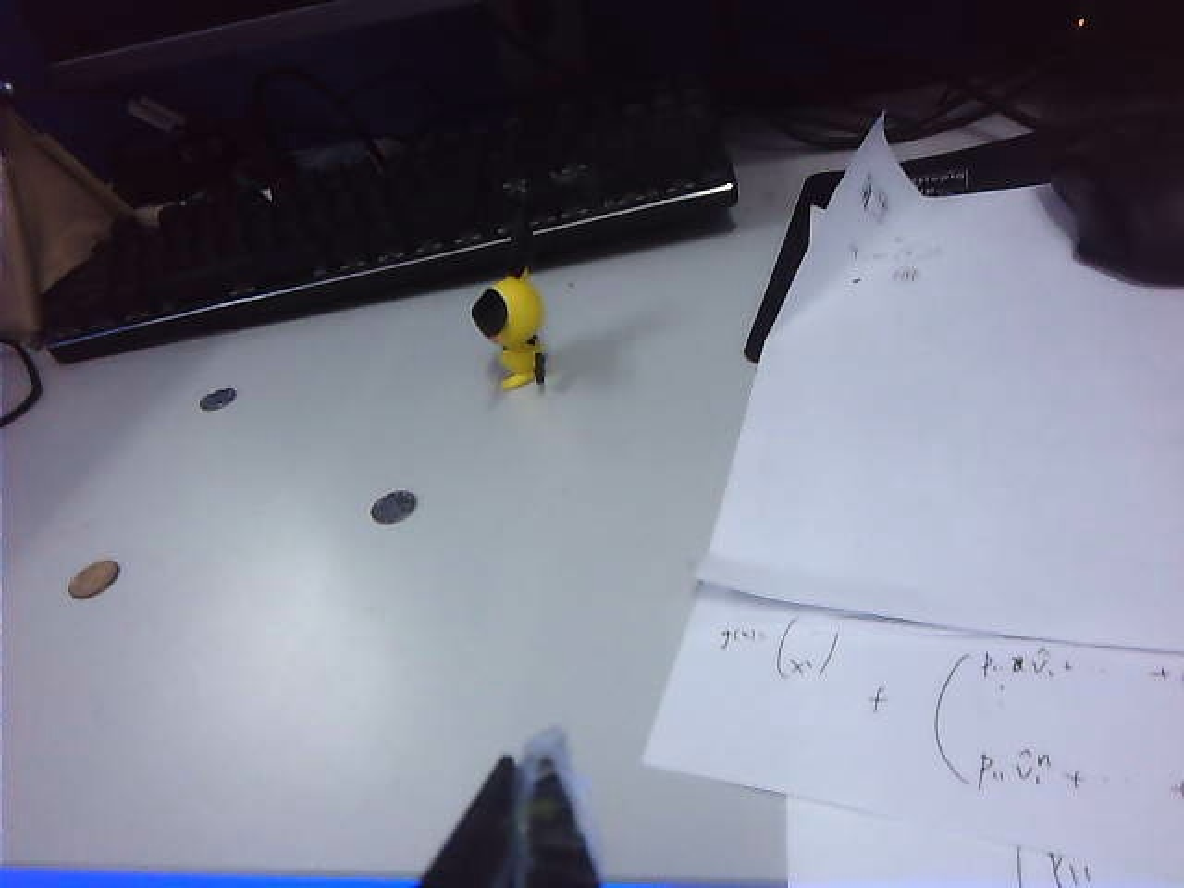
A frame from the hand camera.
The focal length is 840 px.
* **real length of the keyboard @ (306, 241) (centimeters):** 42
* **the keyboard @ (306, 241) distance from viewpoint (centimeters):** 51
